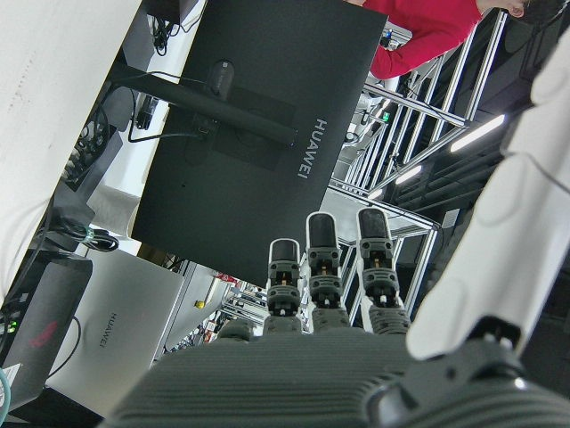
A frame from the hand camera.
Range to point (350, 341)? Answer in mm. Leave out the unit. 111
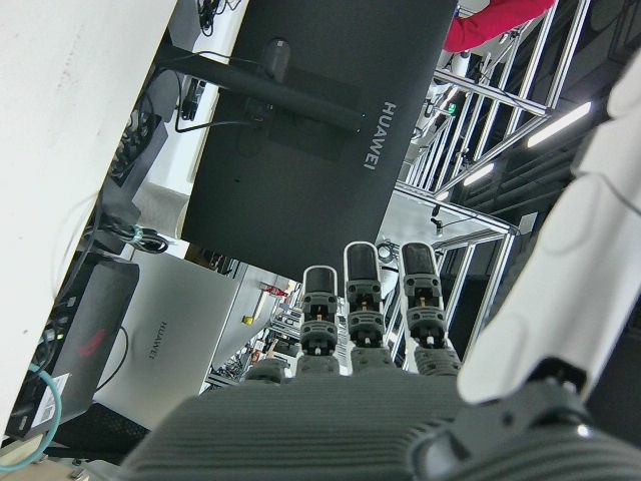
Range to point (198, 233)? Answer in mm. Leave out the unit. 801
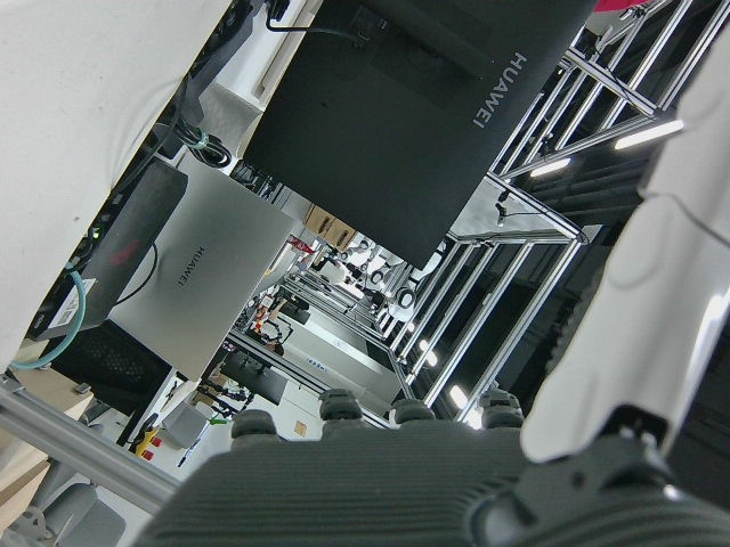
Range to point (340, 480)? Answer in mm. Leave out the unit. 94
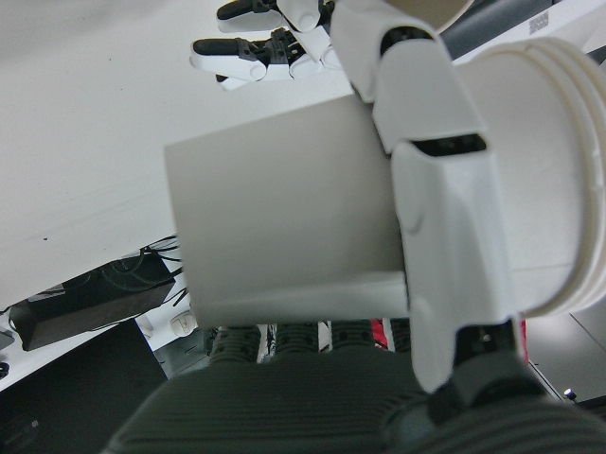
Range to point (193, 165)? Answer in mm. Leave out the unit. 108
